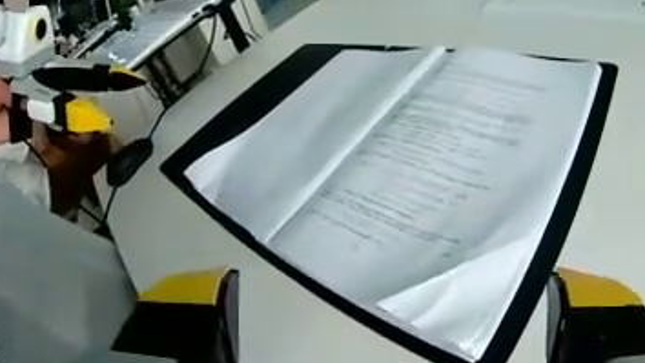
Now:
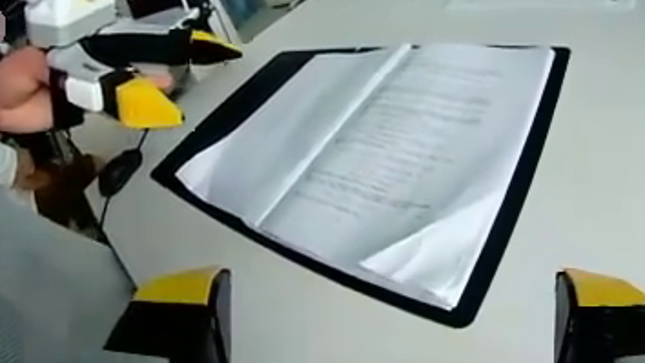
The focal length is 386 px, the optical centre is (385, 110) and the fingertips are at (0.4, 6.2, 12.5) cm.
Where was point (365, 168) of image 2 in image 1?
[390, 189]
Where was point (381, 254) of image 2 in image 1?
[404, 294]
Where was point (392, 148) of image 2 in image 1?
[421, 167]
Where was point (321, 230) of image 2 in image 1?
[338, 258]
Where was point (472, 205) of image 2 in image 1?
[508, 245]
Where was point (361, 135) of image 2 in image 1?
[387, 149]
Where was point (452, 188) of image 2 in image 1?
[486, 221]
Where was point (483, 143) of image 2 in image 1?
[523, 169]
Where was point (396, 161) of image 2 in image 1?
[425, 183]
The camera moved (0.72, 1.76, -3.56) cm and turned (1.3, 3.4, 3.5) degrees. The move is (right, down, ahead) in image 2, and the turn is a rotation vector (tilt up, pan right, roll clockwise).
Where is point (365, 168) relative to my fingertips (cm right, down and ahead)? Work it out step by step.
Match in image 1: (390, 189)
Lens distortion: small
With the camera's turn undone = (390, 189) rotated by (-1.3, -3.4, -3.5) degrees = (372, 198)
Shift in y = 198 - 168 = 30 px
Pixels from centre = 198 - 110 = 88 px
Depth = (focal length × move down - pixels from centre × move ahead) / shift = (386 × 1.76 - 88 × (-3.56)) / 30 = (679.36 - (-313.28)) / 30 = 992.64 / 30 = 33.1 cm
Right of the camera = (x - centre x) × depth / focal length = (365 - 385) × 33.1 / 386 = -1.7 cm
Down from the camera = (y - centre y) × depth / focal length = (168 - 110) × 33.1 / 386 = 5.0 cm
From the fingertips = (right, down, depth) - fingertips = (-1.7, 5.0, 33.1) - (0.4, 6.2, 12.5) = (-2.1, -1.2, 20.6) cm
Between the fingers? no
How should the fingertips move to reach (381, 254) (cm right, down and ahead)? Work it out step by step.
Match in image 1: (404, 294)
Lens distortion: too large to triangulate
Depth ≈ 24.3 cm
Right of the camera ≈ -0.2 cm
Down from the camera ≈ 9.6 cm
From the fingertips = (right, down, depth) - fingertips = (-0.2, 9.6, 24.3) - (0.4, 6.2, 12.5) = (-0.6, 3.4, 11.8) cm
Between the fingers? no
